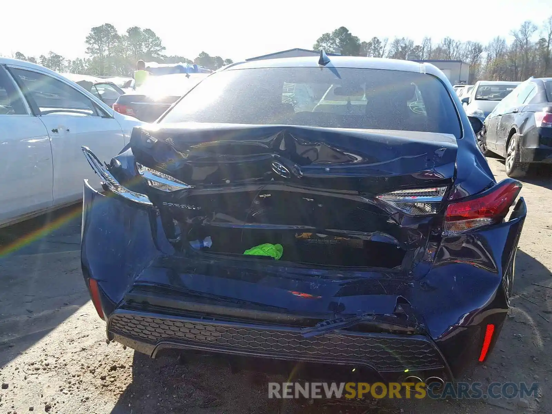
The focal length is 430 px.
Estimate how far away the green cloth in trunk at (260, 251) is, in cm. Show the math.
Edges: (245, 250), (282, 255)
Actual span ≈ 16.8 cm
Span in pixels = √((282 - 245)² + (255 - 250)²) = 37 px
Depth = focal length × actual span / span in pixels = 430 × 16.8 / 37 = 195.2 cm
